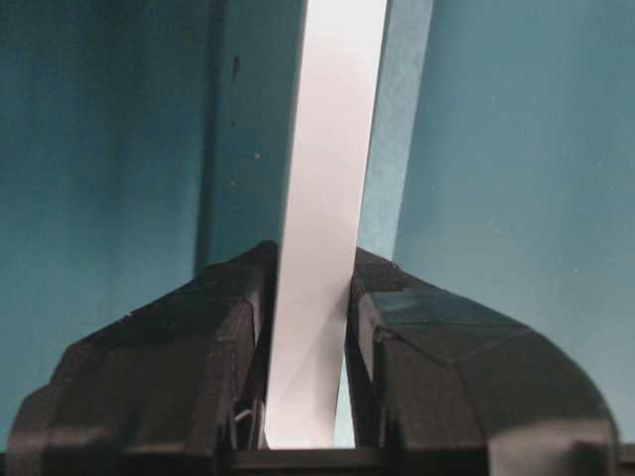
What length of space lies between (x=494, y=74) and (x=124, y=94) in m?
0.10

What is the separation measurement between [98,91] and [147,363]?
123mm

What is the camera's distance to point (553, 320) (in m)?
0.19

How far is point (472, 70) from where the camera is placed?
0.579 ft

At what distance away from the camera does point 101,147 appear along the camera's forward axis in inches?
6.98

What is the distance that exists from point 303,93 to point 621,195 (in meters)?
0.12

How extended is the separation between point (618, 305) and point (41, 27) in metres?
0.19

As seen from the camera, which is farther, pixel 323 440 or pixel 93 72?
pixel 93 72

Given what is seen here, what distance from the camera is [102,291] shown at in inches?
7.25

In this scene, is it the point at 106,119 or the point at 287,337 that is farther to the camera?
the point at 106,119

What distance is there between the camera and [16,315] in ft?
0.61

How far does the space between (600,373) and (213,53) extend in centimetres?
15.3

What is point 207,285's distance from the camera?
4.23 inches

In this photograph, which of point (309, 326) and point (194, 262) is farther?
point (194, 262)

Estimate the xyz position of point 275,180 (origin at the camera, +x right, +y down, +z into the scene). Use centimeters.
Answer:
(-0.9, -1.5, 17.9)

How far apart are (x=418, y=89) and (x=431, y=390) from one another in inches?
4.92

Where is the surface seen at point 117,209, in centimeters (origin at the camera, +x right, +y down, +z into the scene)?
(-5.4, -0.7, 18.1)

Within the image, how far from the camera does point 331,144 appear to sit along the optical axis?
0.376ft

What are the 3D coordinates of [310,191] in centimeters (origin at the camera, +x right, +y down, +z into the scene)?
(0.1, -0.8, 11.6)

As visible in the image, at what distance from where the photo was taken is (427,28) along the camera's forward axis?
0.17m

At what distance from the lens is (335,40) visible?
11.1cm
